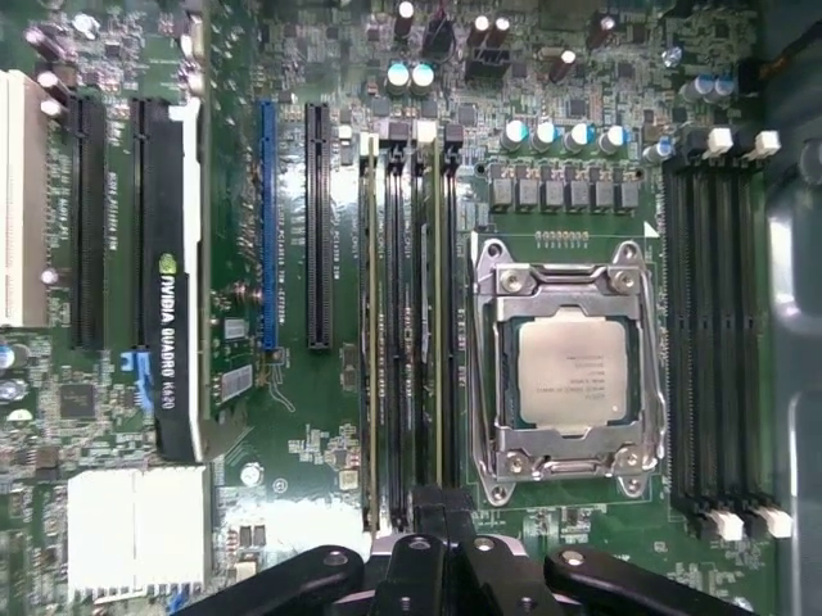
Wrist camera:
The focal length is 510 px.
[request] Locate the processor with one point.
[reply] 568,372
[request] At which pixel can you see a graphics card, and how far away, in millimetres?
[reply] 175,348, 119 millimetres
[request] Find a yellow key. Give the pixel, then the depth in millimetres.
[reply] Not in this picture
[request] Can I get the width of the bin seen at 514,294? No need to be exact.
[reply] No bin visible
